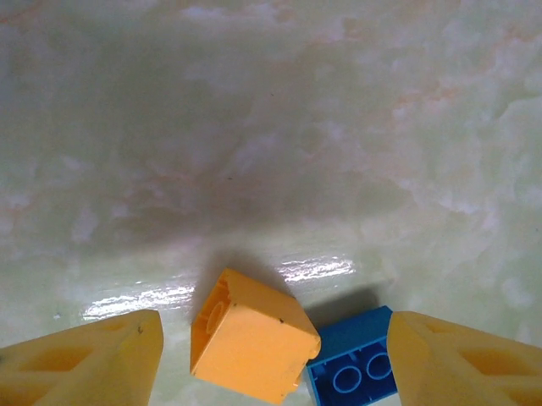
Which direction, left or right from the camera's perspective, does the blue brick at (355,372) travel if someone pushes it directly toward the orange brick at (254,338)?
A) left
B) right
A
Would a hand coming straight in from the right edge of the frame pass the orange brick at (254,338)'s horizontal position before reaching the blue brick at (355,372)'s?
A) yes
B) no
B
